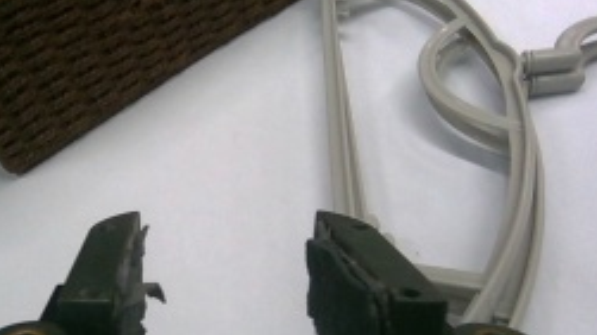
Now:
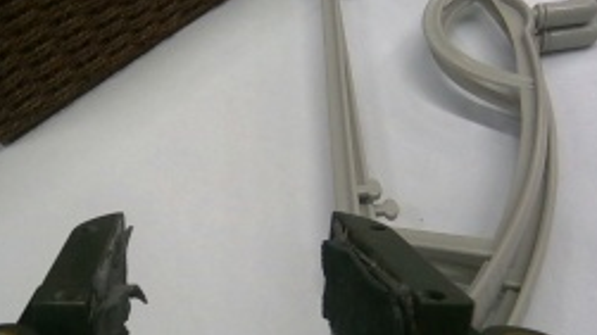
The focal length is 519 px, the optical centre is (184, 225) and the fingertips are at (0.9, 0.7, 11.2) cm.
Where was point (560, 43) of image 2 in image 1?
[547, 88]
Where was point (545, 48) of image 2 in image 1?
[534, 92]
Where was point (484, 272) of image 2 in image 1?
[474, 303]
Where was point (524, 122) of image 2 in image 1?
[513, 161]
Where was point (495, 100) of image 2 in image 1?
[487, 141]
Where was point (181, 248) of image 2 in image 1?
[189, 277]
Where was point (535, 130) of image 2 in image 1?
[523, 169]
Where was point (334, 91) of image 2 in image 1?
[334, 125]
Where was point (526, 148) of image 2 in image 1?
[515, 185]
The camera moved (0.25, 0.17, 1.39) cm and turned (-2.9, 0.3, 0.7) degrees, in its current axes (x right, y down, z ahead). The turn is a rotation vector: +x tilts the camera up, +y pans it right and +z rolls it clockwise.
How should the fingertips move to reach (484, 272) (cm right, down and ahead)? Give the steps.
Match in image 1: (474, 303)
Lens distortion: small
Without the rotation = (474, 303) rotated by (2.9, -0.3, -0.7) degrees = (469, 273)
Parallax in x = 469 - 484 = -15 px
Pixels from centre = 469 - 184 = 285 px
Depth = (focal length · move right - pixels from centre · move ahead) / parallax = (519 · 0.25 - 285 · 1.39) / (-15) = (129.75 - 396.15) / (-15) = -266.4 / (-15) = 17.8 cm
Right of the camera = (x - centre x) · depth / focal length = (484 - 184) · 17.8 / 519 = 10.3 cm
Down from the camera = (y - centre y) · depth / focal length = (272 - 225) · 17.8 / 519 = 1.6 cm
Offset = (right, down, depth) - fingertips = (10.3, 1.6, 17.8) - (0.9, 0.7, 11.2) = (9.4, 0.9, 6.6) cm
Between the fingers? no
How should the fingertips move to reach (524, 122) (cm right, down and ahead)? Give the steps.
Match in image 1: (513, 161)
Lens distortion: small, but the shift is too small to rely on once the turn is undone
Depth ≈ 22.9 cm
Right of the camera ≈ 15.2 cm
Down from the camera ≈ -4.6 cm
Offset = (right, down, depth) - fingertips = (15.2, -4.6, 22.9) - (0.9, 0.7, 11.2) = (14.3, -5.3, 11.7) cm
Between the fingers? no
